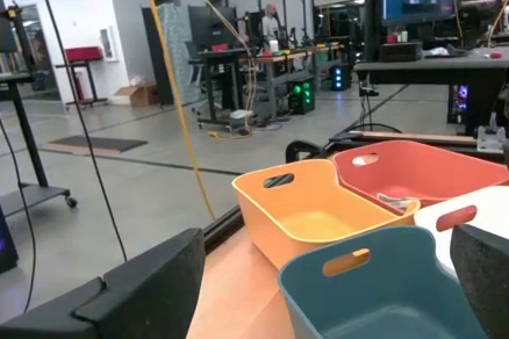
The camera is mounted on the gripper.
tool tip to the teal bin at pixel 387,308 along axis	18 cm
the teal bin at pixel 387,308 L-R distance from jaws	8 cm to the right
gripper-frame vertical shift to the teal bin at pixel 387,308	18 cm down
